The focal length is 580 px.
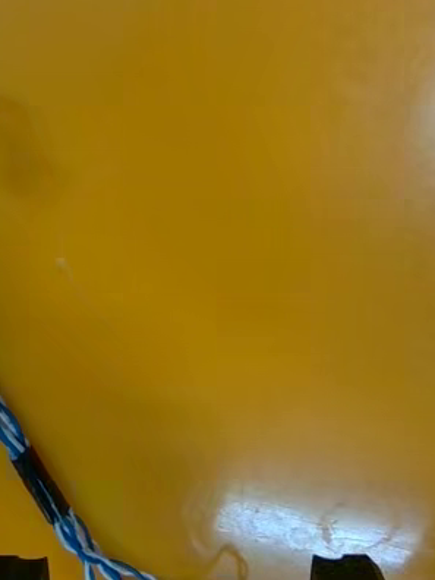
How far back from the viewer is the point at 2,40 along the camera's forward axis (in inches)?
3.89

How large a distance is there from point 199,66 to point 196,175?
1.9cm

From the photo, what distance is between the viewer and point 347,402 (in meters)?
0.134

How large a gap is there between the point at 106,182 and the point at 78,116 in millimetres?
13

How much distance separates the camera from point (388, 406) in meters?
0.136

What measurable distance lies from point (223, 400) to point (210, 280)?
0.097 ft

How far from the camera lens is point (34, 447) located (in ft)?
0.432

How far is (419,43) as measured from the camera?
0.346ft

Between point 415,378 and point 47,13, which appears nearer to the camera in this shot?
point 47,13

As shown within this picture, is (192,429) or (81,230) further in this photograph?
(192,429)

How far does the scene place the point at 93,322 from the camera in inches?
4.76

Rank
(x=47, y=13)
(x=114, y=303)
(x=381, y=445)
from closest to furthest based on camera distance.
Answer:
(x=47, y=13)
(x=114, y=303)
(x=381, y=445)

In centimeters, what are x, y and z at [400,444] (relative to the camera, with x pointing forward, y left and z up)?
(14.0, -4.3, -3.7)

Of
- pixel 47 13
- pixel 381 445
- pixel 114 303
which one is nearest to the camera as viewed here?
pixel 47 13

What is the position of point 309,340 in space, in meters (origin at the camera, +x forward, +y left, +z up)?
(0.127, -0.020, -0.011)

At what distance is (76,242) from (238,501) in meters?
0.076

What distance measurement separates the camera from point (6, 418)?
0.411 ft

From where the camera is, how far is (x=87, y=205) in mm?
111

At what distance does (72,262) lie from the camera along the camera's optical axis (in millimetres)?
115

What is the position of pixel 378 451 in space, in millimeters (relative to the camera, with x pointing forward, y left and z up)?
(140, -38, -39)

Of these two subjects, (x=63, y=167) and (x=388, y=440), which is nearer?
(x=63, y=167)

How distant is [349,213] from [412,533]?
8.9 cm

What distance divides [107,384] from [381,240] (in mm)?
66
